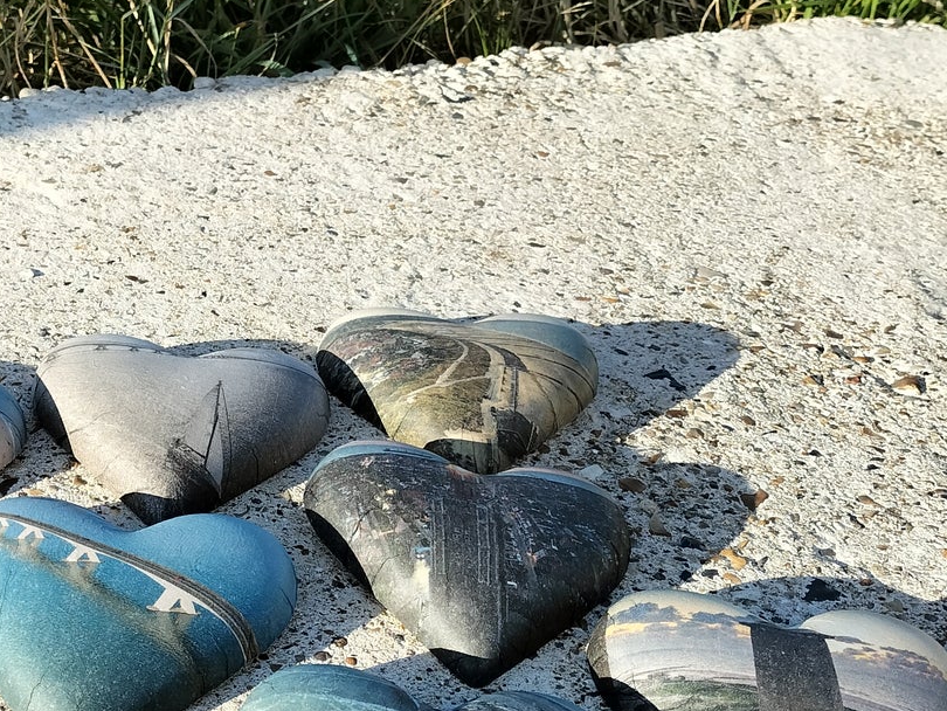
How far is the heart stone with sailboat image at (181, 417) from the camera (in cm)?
55.6
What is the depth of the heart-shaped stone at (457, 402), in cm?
58.3
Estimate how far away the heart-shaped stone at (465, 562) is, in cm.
50.3
